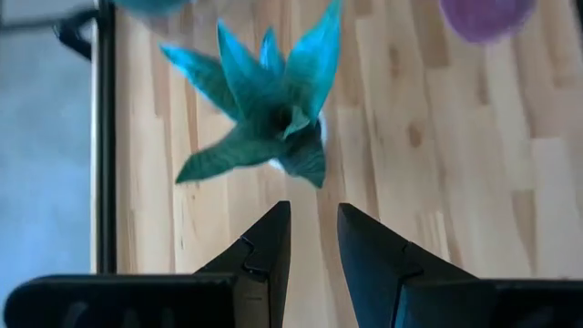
You're looking through the wrist camera. How would you move to aim straight at the plant at 270,91? Roughly is fine. Tell me briefly. The offset is 0.03 meters left and 0.03 meters up.
How deep is the plant at 270,91 relative to the fingertips, in the gripper's pointing direction? Roughly is fine. Tell me briefly. Approximately 0.20 meters.
